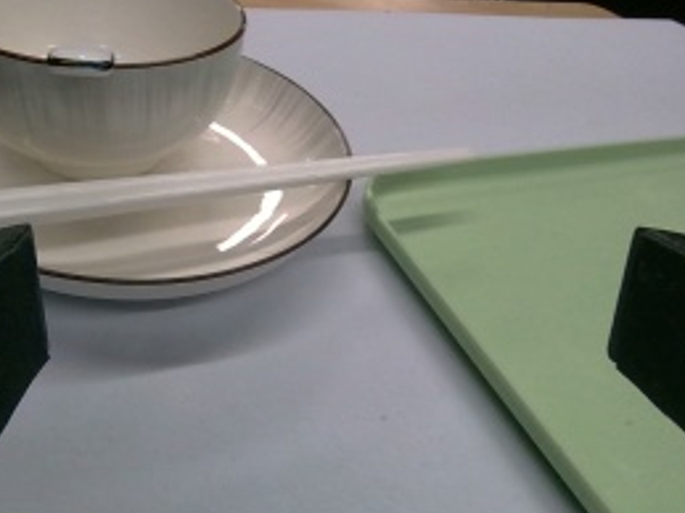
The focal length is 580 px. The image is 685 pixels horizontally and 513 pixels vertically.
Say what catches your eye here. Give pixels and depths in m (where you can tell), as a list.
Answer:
- plate (289, 223)
- chopsticks (130, 194): 0.196 m

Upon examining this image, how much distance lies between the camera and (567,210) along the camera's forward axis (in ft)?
1.032

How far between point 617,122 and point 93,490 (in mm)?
416

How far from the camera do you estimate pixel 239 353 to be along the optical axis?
0.643 feet

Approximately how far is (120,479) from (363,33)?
0.382 meters

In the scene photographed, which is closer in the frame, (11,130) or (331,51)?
(11,130)

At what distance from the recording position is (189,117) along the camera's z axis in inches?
7.93

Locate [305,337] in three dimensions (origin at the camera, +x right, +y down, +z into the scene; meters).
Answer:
(-0.014, 0.029, 0.209)

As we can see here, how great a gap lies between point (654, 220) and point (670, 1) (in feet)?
4.335

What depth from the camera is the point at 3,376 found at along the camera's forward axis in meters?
0.072

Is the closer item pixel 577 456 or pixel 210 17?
pixel 577 456

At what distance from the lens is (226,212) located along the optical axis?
0.240m

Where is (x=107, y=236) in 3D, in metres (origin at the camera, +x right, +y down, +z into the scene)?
(-0.091, -0.008, 0.212)

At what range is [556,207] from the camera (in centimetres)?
31.5

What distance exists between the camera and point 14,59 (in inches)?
6.38

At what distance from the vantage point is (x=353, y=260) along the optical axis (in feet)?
0.807

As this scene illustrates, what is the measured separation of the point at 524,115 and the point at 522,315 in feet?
0.670

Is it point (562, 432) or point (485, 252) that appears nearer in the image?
point (562, 432)
